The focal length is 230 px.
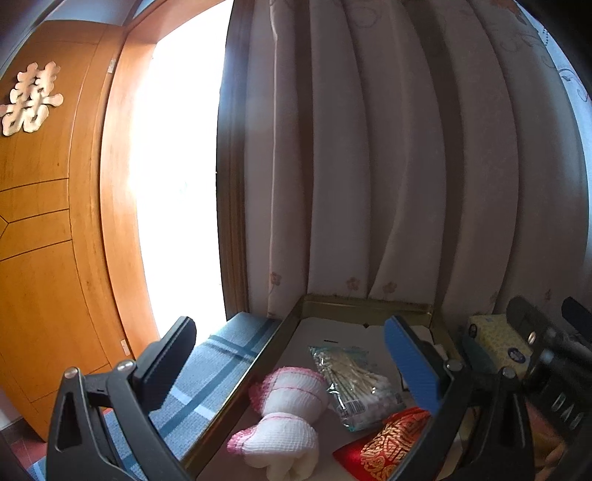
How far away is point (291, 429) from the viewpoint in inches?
4.39

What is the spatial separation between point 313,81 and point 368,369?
31.4 centimetres

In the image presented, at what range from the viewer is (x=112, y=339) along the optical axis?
2.499 ft

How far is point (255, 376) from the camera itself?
17.6 cm

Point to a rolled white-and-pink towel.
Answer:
(285, 407)

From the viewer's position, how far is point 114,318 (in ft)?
2.585

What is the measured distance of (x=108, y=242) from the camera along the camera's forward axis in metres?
0.757

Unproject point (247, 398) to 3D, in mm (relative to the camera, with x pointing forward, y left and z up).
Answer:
(158, 35, -122)

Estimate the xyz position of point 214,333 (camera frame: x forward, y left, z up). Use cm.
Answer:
(30.0, 10.9, -11.6)

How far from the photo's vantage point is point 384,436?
0.109 metres

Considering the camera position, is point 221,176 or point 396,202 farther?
point 221,176

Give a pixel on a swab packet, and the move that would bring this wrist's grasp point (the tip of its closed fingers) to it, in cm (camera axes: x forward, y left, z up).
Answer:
(352, 385), offset (3.9, -5.5, -8.2)

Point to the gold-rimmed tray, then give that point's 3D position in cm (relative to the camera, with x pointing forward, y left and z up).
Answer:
(355, 307), at (30.1, -9.2, -7.7)

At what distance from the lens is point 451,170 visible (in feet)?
0.674

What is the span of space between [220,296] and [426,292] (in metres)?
0.377

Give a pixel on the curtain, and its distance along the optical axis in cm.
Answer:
(370, 167), 25.0 cm

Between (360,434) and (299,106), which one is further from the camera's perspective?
(299,106)

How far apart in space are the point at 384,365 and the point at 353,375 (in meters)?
0.067

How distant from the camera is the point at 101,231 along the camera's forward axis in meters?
0.724

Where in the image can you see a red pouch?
[385,444]

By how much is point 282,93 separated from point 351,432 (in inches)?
13.65

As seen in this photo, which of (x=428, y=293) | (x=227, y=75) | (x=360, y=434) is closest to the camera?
(x=360, y=434)
